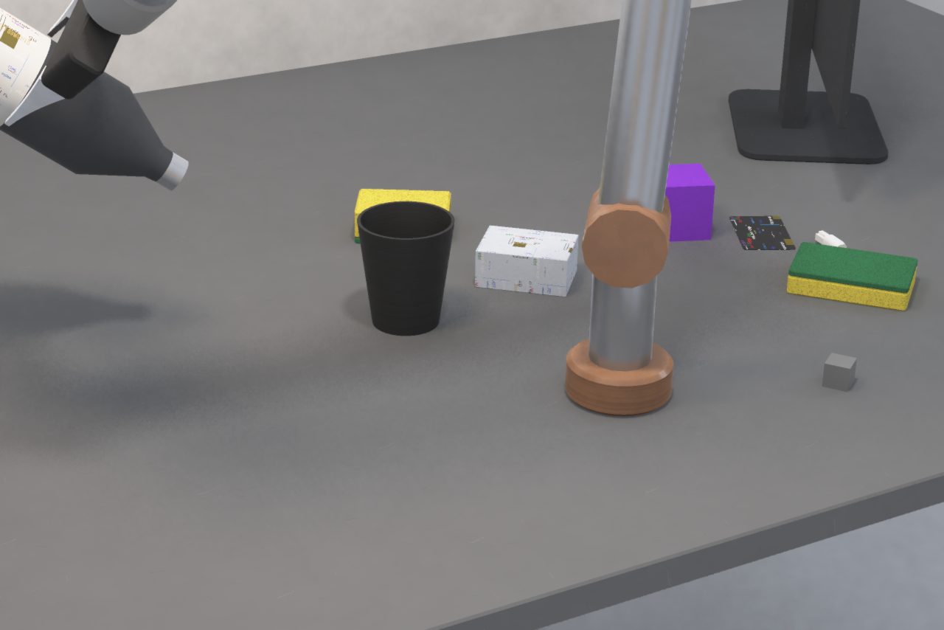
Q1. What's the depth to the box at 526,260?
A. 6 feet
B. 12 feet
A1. A

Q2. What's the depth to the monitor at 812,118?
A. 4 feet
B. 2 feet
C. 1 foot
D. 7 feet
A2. D

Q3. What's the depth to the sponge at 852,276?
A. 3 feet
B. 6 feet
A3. B

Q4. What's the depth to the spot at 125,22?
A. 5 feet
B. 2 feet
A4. A

